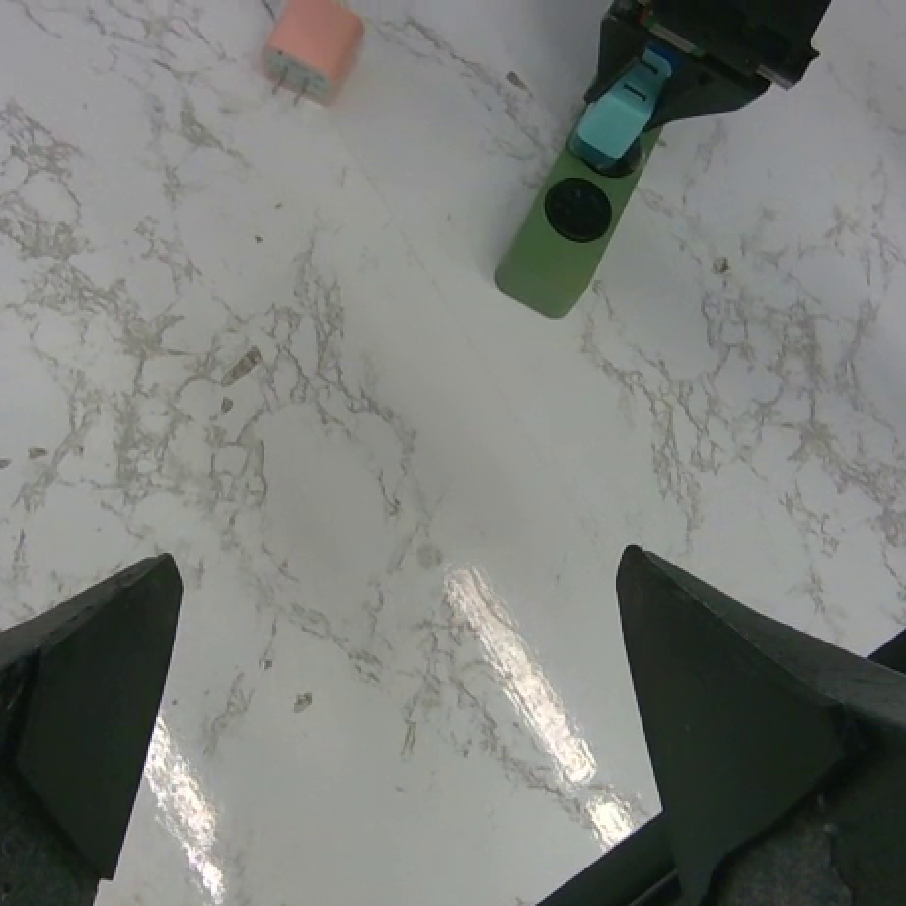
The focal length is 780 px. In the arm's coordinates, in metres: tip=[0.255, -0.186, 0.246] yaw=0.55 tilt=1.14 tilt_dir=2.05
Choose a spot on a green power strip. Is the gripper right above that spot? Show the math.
Green power strip: at (547, 267)
Where the gripper would land: (331, 635)
Error right in the image ~ 0.106 m
Error up in the image ~ 0.185 m
Image right, in the arm's axes = (cos(yaw), sin(yaw)) = (cos(0.55), sin(0.55)) = (0.853, 0.523)
Image up, in the arm's axes = (-sin(yaw), cos(yaw)) = (-0.523, 0.853)
Move = error right * image right + error up * image up = 0.106 * (0.853, 0.523) + 0.185 * (-0.523, 0.853) = (-0.006, 0.213) m
Goal = tip + move = (0.255, -0.186) + (-0.006, 0.213) = (0.249, 0.027) m
Length of the move = sqrt((-0.006)**2 + 0.213**2) = 0.213 m
Lined up (within 0.02 m)? 0.213 >= 0.02, so no
